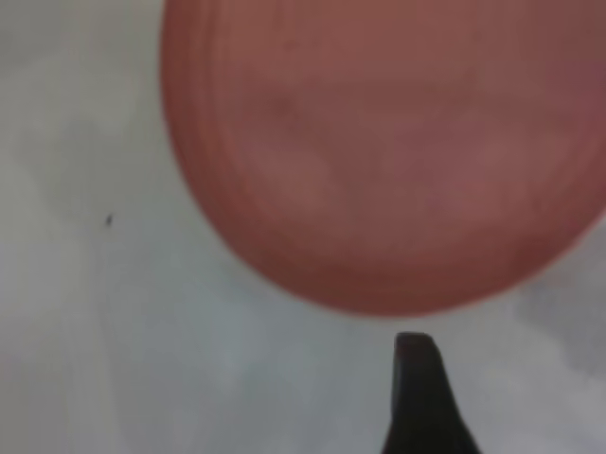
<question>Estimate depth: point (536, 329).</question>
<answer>220 millimetres.</answer>
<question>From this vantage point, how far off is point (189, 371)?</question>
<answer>305 millimetres.</answer>
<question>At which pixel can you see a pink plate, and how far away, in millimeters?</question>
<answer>(398, 142), 238 millimetres</answer>
